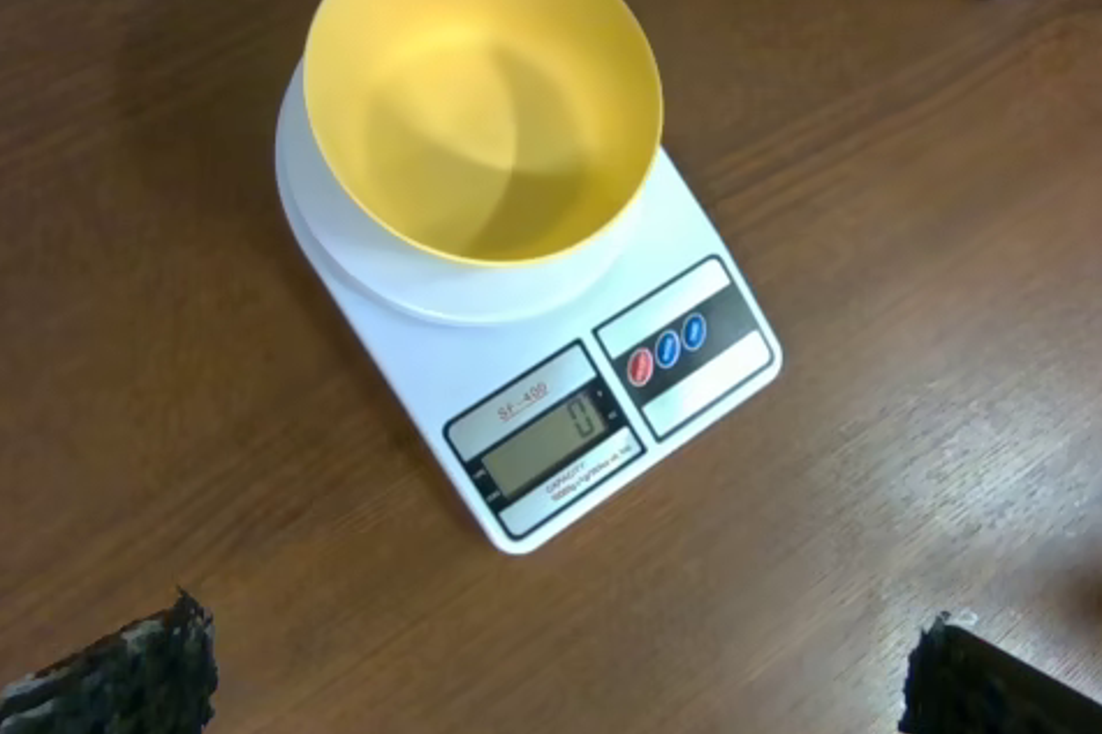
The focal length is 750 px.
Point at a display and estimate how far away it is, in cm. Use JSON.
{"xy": [568, 424], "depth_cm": 30.9}
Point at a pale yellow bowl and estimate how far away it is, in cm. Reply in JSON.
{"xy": [487, 105], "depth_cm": 29.3}
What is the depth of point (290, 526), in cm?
30.0
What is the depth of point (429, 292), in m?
0.283
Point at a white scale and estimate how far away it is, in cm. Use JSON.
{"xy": [563, 362], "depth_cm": 30.9}
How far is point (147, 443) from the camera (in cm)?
29.2
